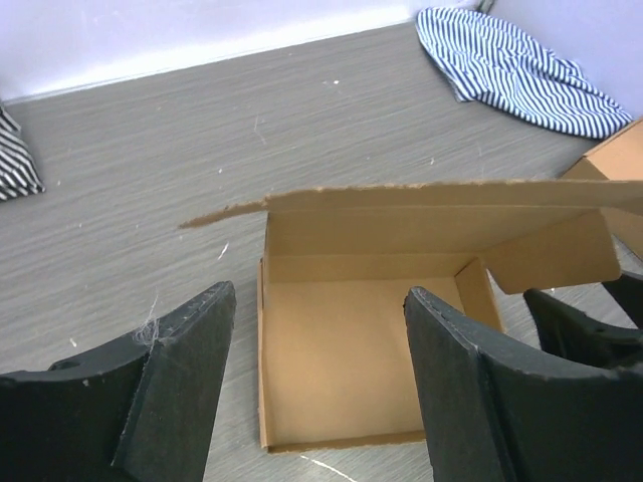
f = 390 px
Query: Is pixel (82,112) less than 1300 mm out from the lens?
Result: yep
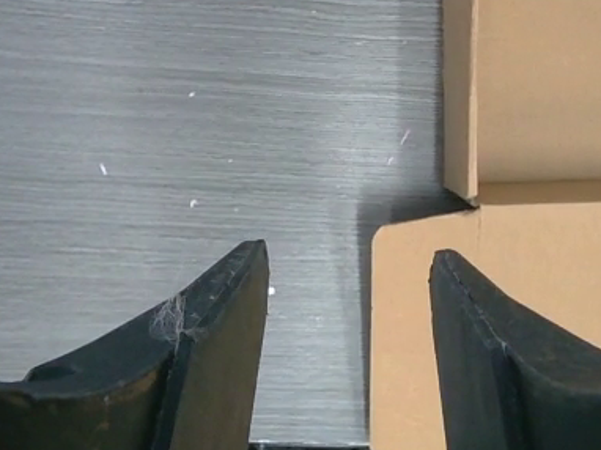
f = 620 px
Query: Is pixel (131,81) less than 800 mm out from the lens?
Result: yep
